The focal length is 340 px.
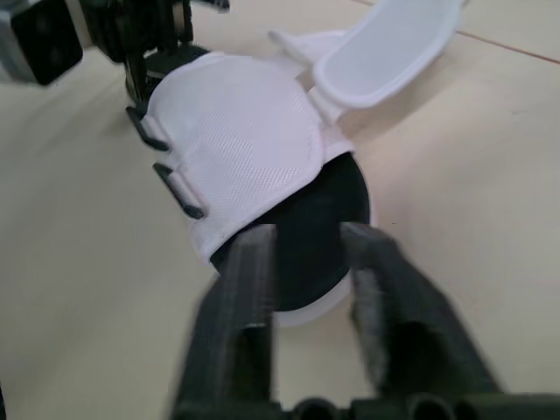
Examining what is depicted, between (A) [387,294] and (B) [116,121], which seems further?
(B) [116,121]

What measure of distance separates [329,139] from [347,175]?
21mm

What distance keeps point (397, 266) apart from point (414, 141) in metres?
0.166

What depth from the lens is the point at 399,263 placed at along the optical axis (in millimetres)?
75

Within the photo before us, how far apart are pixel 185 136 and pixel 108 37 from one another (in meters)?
0.094

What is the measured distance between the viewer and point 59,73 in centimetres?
20.0

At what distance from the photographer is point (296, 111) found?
0.177 m

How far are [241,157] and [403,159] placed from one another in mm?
104

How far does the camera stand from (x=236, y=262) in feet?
0.252

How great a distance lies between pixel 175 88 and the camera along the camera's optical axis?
0.641 feet

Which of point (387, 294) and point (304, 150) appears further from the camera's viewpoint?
point (304, 150)

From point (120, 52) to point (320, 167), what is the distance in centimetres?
15.5

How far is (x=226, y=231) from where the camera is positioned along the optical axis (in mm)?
157

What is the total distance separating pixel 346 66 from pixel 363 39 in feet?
0.060

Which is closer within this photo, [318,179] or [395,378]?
[395,378]

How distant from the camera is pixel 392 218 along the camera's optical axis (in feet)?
0.611

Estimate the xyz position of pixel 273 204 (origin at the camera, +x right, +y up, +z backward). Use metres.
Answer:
(-0.004, 0.003, -0.157)

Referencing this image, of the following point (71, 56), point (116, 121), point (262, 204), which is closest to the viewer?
point (262, 204)

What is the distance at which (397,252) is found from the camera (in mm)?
79

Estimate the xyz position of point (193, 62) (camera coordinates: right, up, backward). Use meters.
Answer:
(-0.052, 0.088, -0.200)

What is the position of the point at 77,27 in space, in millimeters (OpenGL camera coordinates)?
(-122, 110, -201)

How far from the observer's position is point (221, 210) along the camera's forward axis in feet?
0.528

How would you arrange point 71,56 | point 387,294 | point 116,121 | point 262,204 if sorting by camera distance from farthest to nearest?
point 116,121
point 71,56
point 262,204
point 387,294
